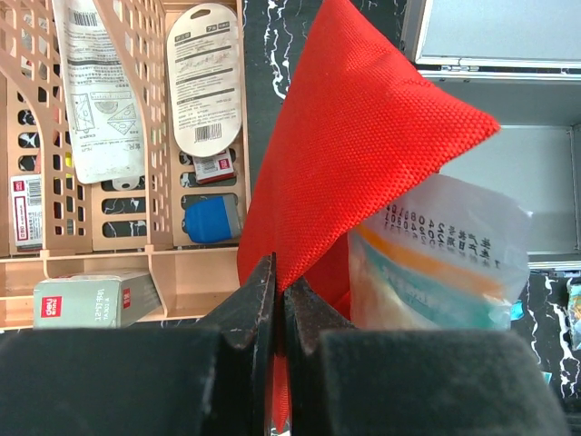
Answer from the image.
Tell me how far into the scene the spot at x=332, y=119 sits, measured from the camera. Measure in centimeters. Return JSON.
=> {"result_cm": 12.1}
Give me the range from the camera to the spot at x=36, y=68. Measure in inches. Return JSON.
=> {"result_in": 10.8}
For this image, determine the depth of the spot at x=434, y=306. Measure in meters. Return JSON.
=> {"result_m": 0.108}
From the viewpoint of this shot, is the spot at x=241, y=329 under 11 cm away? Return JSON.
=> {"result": true}
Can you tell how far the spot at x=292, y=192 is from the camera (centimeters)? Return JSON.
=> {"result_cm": 13.1}
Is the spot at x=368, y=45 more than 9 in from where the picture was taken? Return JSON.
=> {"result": false}
